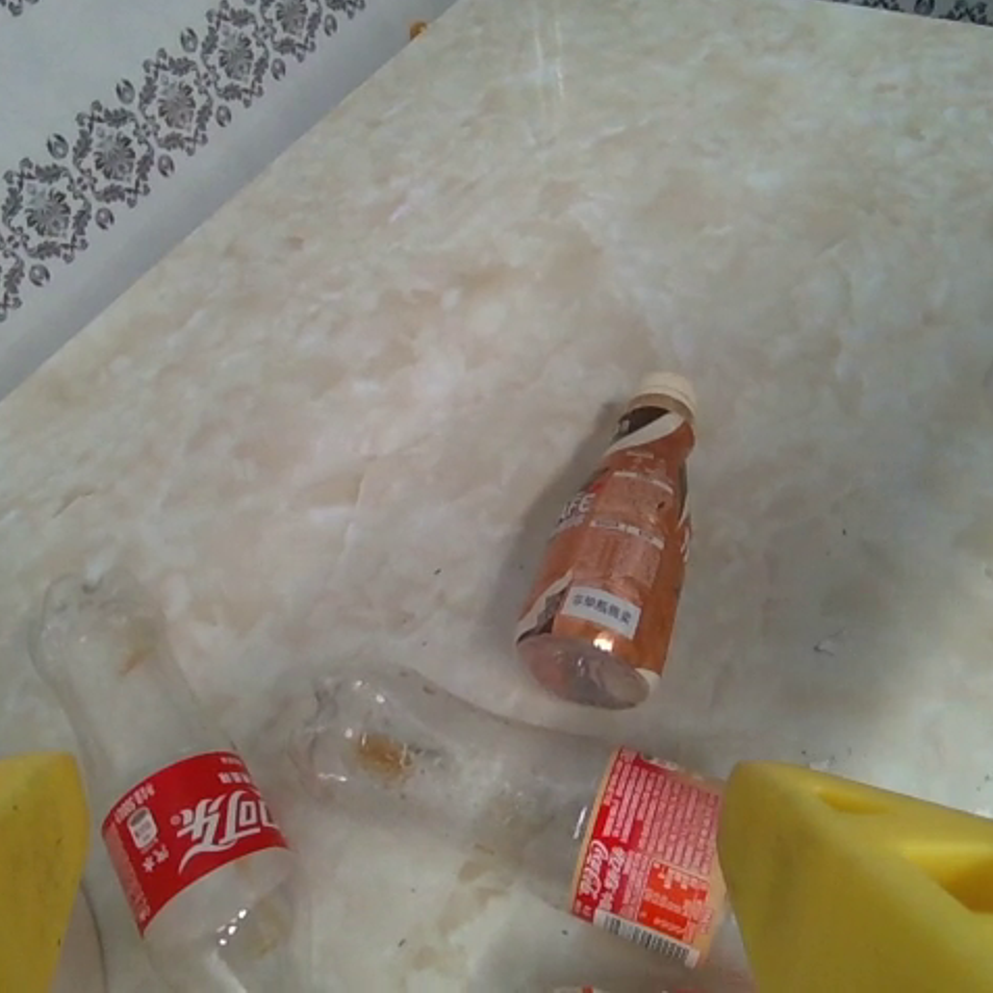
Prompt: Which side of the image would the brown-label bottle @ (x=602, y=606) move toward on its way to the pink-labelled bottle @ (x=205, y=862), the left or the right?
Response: Left

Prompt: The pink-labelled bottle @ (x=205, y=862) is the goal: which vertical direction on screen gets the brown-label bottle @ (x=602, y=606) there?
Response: Down

